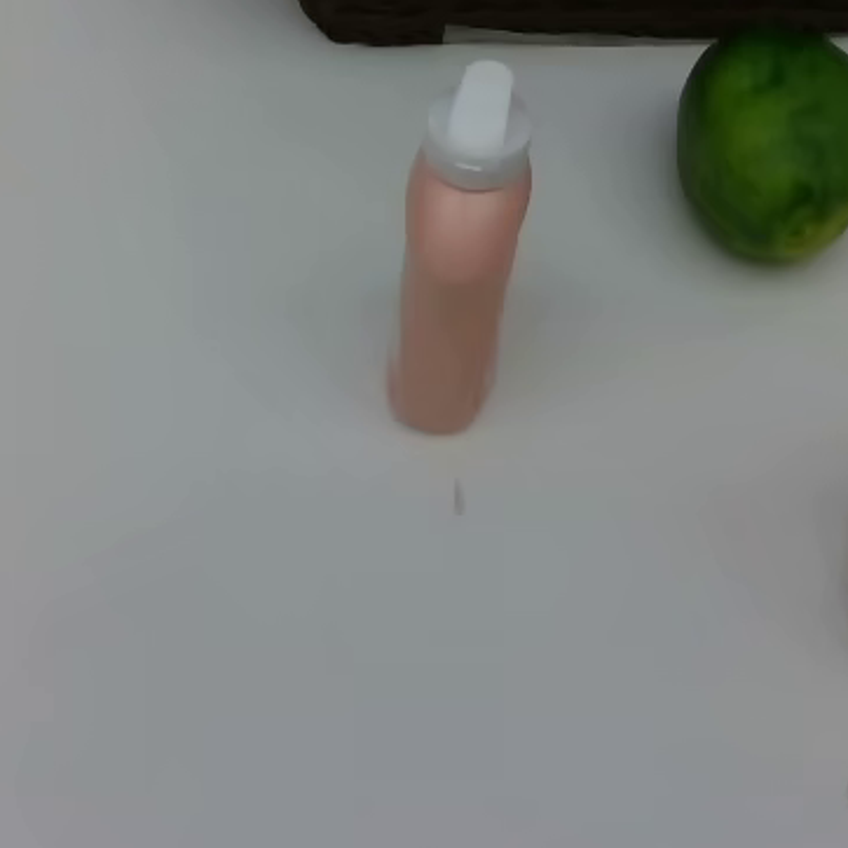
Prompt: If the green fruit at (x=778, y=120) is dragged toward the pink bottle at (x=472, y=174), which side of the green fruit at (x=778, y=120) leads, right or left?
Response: left

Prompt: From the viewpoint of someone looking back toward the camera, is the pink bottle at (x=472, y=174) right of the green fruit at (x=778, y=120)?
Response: yes

